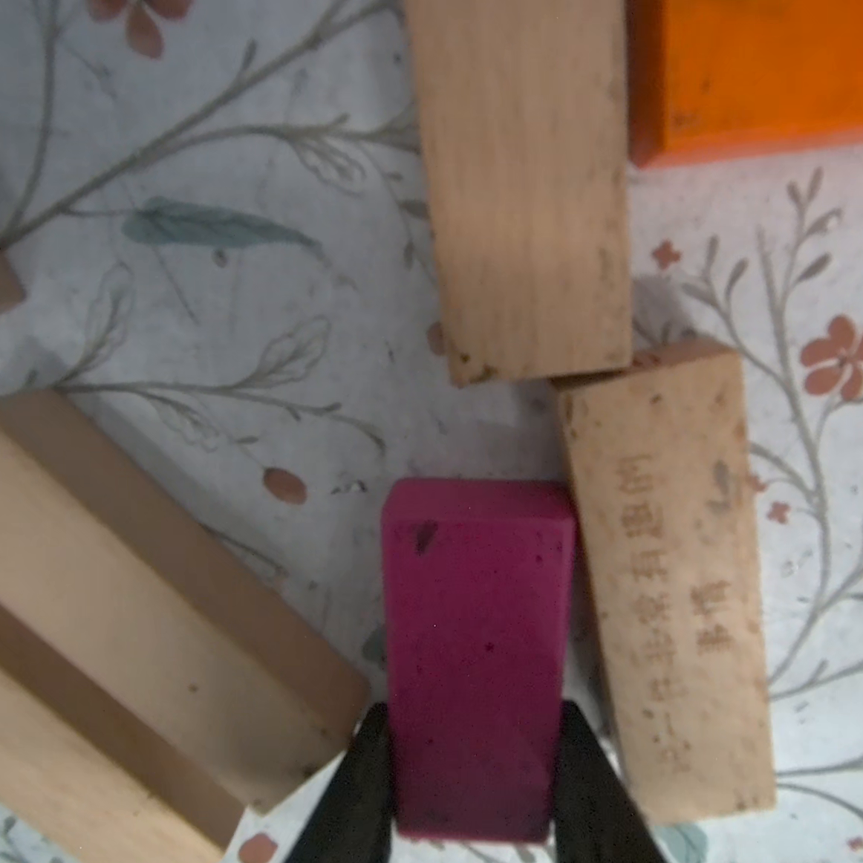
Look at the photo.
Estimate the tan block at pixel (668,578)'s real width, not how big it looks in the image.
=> That'd be about 1.0 inches.
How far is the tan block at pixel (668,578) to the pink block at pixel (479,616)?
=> About 1.1 inches.
